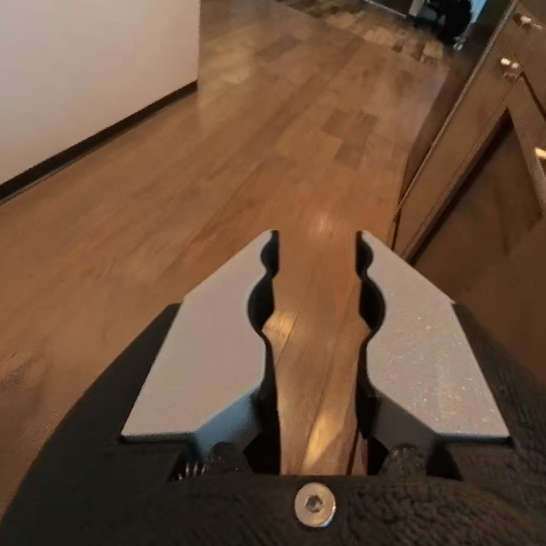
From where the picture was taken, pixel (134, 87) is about 1.748 m away.
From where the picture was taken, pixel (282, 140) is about 2.059 m away.
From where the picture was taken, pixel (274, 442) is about 0.988 m away.
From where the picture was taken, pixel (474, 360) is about 0.072 m away.
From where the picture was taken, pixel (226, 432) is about 0.069 m away.
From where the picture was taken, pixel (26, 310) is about 1.139 m away.
